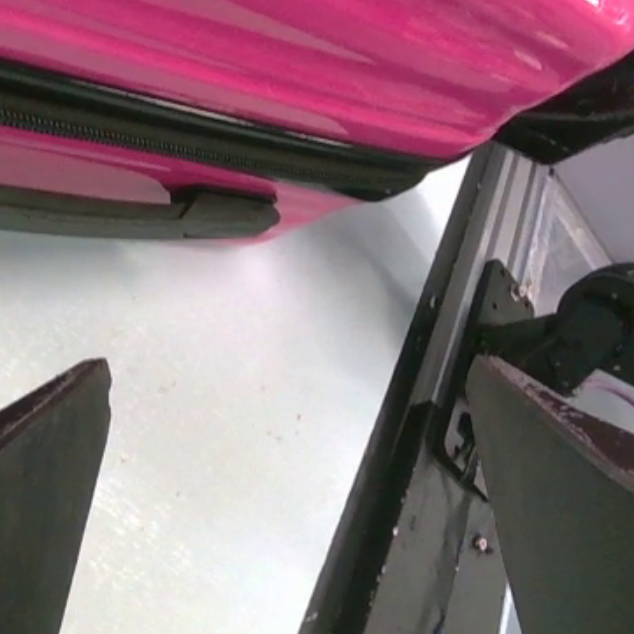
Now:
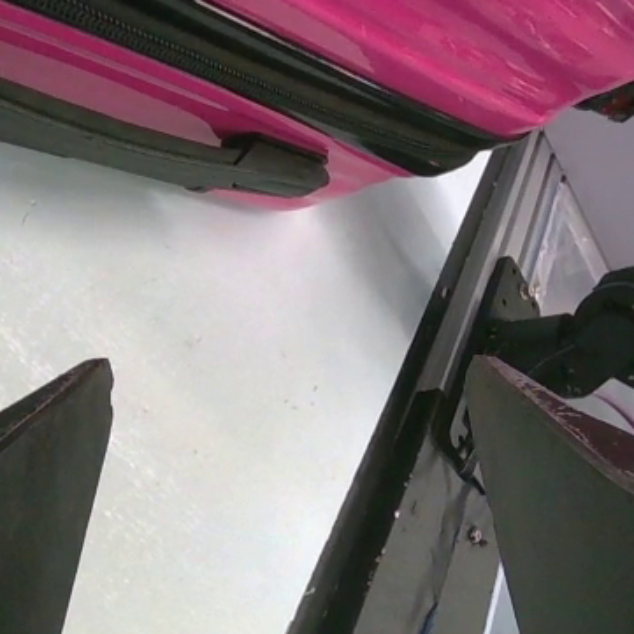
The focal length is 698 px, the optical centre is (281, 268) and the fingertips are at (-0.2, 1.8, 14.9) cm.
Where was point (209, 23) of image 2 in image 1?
[132, 106]
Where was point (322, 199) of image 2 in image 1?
[281, 234]
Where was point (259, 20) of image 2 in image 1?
[176, 95]
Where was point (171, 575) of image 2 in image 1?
[162, 617]
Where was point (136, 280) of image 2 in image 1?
[104, 334]
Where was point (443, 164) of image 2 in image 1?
[391, 189]
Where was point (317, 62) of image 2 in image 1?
[240, 123]
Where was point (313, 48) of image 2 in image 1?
[234, 110]
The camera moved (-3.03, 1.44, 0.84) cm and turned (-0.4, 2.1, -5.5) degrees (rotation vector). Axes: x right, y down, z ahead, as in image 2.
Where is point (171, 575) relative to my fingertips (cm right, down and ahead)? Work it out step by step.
Same point in image 1: (162, 617)
Lens distortion: small
Corrected for the turn = (162, 617) rotated by (0.4, -2.1, 5.5) degrees = (103, 599)
Shift in x = 103 − 171 = -68 px
Pixels from centre = 103 − 281 = -178 px
Depth = (focal length × move right − pixels from centre × move ahead) / shift = (698 × (-3.03) − (-178) × 0.84) / (-68) = (-2114.94 − (-149.52)) / (-68) = -1965.42 / (-68) = 28.9 cm
Right of the camera = (x − centre x) × depth / focal length = (171 − 281) × 28.9 / 698 = -4.6 cm
Down from the camera = (y − centre y) × depth / focal length = (575 − 268) × 28.9 / 698 = 12.7 cm
Offset = (right, down, depth) − fingertips = (-4.6, 12.7, 28.9) − (-0.2, 1.8, 14.9) = (-4.4, 10.9, 14.0) cm
Between the fingers? no
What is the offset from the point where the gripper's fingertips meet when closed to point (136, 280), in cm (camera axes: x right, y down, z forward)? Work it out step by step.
Same point in image 1: (104, 334)
Lens distortion: small
Corrected for the turn = (104, 334) rotated by (0.4, -2.1, 5.5) degrees = (71, 311)
Shift in x = 71 − 136 = -65 px
Pixels from centre = 71 − 281 = -210 px
Depth = (focal length × move right − pixels from centre × move ahead) / shift = (698 × (-3.03) − (-210) × 0.84) / (-65) = (-2114.94 − (-176.4)) / (-65) = -1938.54 / (-65) = 29.8 cm
Right of the camera = (x − centre x) × depth / focal length = (136 − 281) × 29.8 / 698 = -6.2 cm
Down from the camera = (y − centre y) × depth / focal length = (280 − 268) × 29.8 / 698 = 0.5 cm
Offset = (right, down, depth) − fingertips = (-6.2, 0.5, 29.8) − (-0.2, 1.8, 14.9) = (-6.0, -1.3, 14.9) cm
Between the fingers? no
